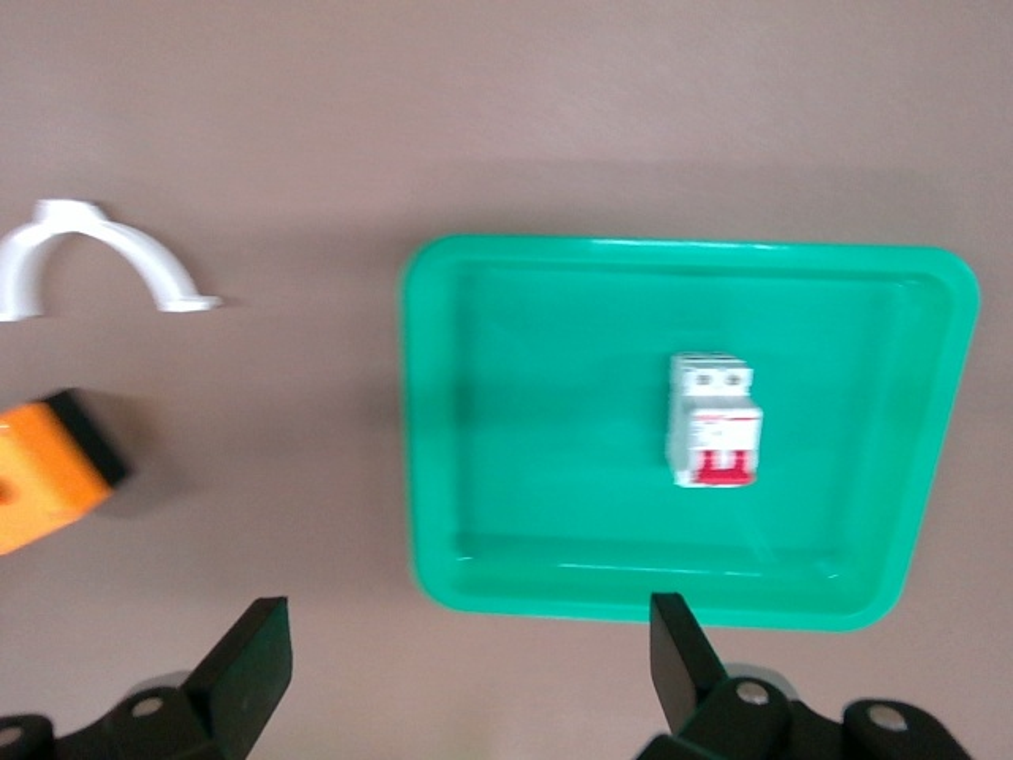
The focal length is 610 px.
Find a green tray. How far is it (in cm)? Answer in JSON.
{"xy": [550, 513], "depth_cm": 44.1}
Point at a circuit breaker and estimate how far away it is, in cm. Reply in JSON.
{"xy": [716, 418], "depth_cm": 34.2}
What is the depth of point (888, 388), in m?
0.392
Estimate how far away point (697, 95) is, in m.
0.346
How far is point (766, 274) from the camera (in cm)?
37.6
